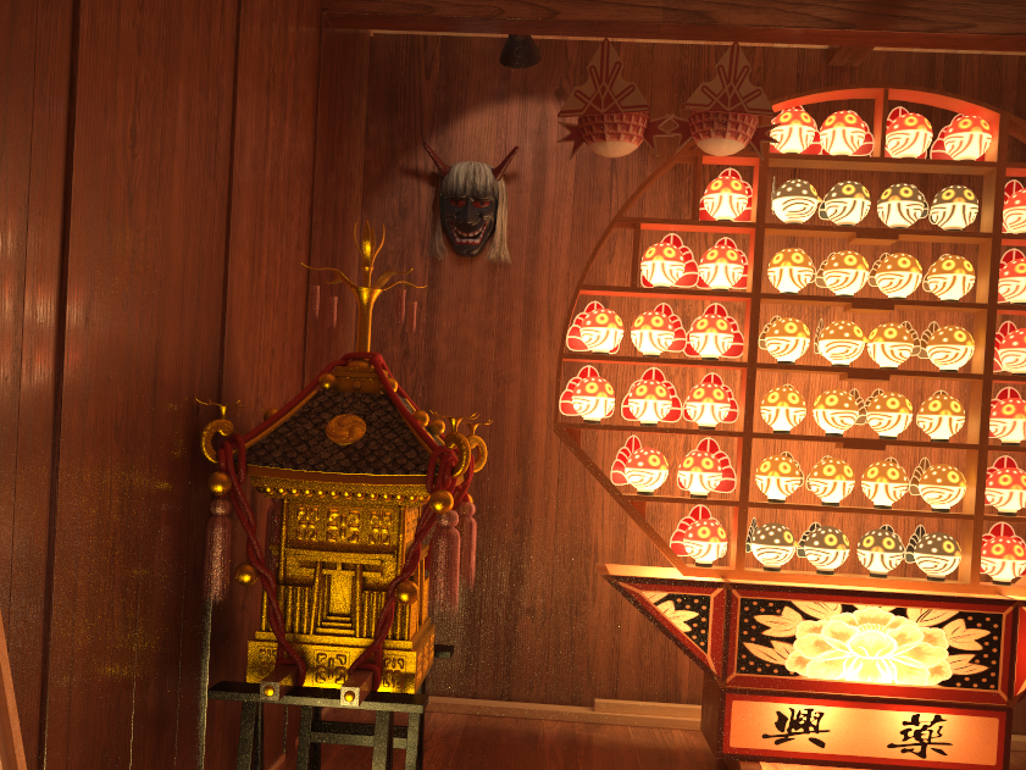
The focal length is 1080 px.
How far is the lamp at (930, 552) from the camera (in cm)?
343.7
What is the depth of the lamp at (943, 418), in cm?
342.5
